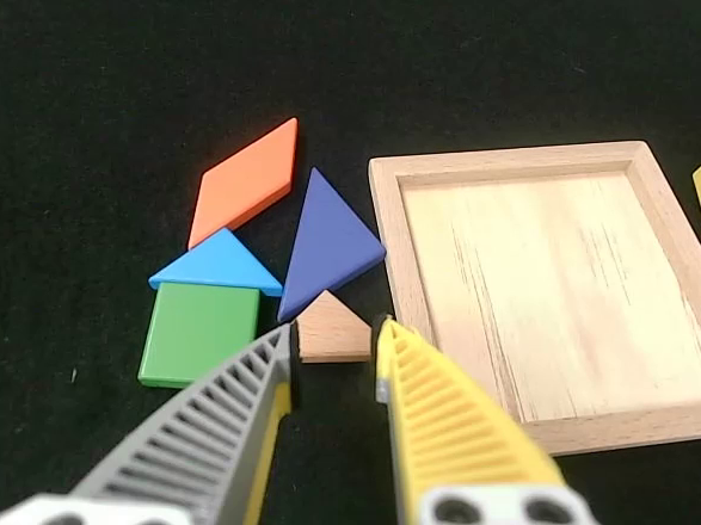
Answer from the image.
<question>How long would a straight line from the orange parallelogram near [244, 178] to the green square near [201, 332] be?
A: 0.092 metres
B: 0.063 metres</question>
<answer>B</answer>
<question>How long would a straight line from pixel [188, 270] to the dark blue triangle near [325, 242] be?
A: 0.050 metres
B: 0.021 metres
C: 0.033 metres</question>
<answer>A</answer>
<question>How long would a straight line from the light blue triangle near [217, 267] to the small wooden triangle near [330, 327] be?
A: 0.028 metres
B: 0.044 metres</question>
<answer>B</answer>
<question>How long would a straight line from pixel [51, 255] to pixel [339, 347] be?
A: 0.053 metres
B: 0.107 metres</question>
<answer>B</answer>
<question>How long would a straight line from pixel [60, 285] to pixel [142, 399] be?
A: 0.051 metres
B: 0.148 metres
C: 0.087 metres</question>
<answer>A</answer>
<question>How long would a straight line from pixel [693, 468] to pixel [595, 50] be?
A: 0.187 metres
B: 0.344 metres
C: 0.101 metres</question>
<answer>A</answer>
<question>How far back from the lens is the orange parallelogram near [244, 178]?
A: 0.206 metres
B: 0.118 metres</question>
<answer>A</answer>
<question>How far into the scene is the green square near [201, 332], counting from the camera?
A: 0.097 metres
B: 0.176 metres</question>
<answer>B</answer>
